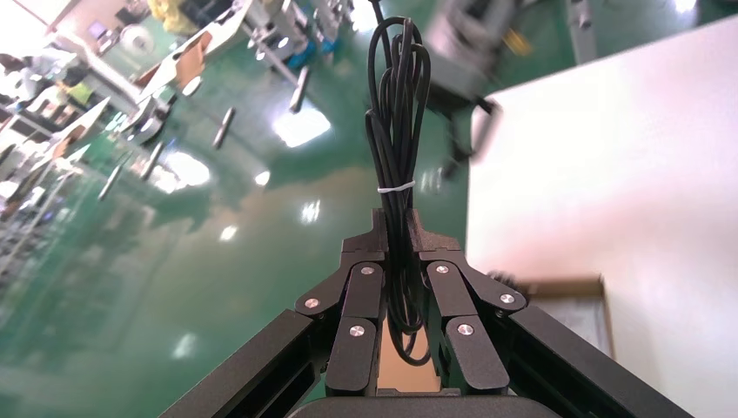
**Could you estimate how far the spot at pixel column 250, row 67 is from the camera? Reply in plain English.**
From the viewpoint of this photo, the spot at pixel column 250, row 67 is 386.3 cm away.

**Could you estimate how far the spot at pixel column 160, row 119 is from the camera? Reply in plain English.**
From the viewpoint of this photo, the spot at pixel column 160, row 119 is 407.5 cm away.

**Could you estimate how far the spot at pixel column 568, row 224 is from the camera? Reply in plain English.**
From the viewpoint of this photo, the spot at pixel column 568, row 224 is 58.0 cm away.

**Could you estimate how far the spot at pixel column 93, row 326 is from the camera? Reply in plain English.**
From the viewpoint of this photo, the spot at pixel column 93, row 326 is 279.2 cm away.

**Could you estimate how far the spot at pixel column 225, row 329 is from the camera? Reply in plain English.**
From the viewpoint of this photo, the spot at pixel column 225, row 329 is 198.8 cm away.

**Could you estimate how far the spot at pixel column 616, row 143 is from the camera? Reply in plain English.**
From the viewpoint of this photo, the spot at pixel column 616, row 143 is 60.4 cm away.

